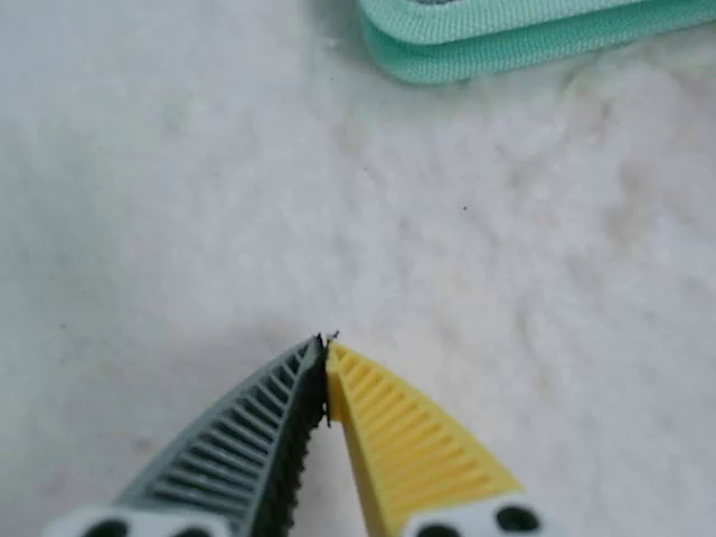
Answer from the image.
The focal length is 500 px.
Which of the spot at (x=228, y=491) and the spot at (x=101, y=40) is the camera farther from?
The spot at (x=101, y=40)
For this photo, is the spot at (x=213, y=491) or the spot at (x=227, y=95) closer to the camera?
The spot at (x=213, y=491)
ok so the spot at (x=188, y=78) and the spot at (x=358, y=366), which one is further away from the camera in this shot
The spot at (x=188, y=78)
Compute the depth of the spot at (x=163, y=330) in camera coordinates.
Approximately 152 mm
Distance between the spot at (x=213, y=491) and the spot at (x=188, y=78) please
Approximately 132 mm
